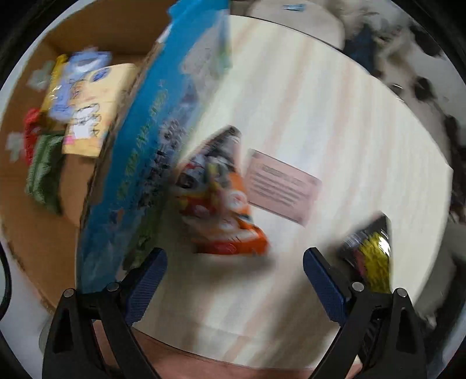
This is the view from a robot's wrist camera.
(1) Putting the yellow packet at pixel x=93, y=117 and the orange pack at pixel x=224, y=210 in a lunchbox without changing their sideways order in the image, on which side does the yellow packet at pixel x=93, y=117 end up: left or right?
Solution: Left
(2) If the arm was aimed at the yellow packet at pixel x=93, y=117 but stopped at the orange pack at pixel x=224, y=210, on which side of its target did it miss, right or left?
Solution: Right
